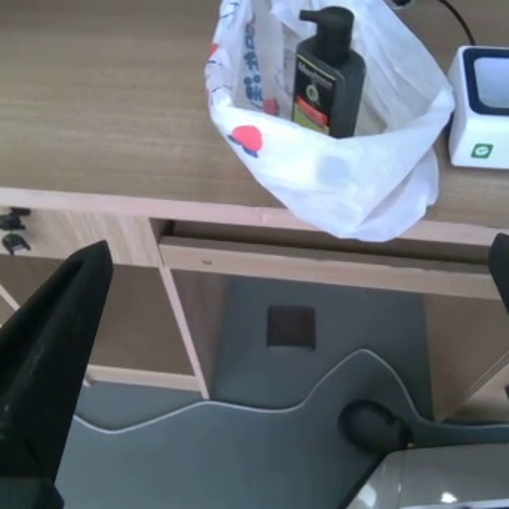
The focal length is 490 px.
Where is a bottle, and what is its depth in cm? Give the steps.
Position in the image: (330, 64)
Endpoints: (296, 69), (364, 74)
Apparent span = √((364 − 296)² + (74 − 69)²) = 68 px
Actual span ≈ 6.4 cm
Distance = focal length × actual span ÷ apparent span = 490 × 6.4 ÷ 68 = 46.1 cm
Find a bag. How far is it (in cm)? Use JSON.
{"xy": [352, 184], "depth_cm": 39.4}
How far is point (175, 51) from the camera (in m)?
0.600
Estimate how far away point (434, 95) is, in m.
0.483
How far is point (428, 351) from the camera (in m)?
1.127
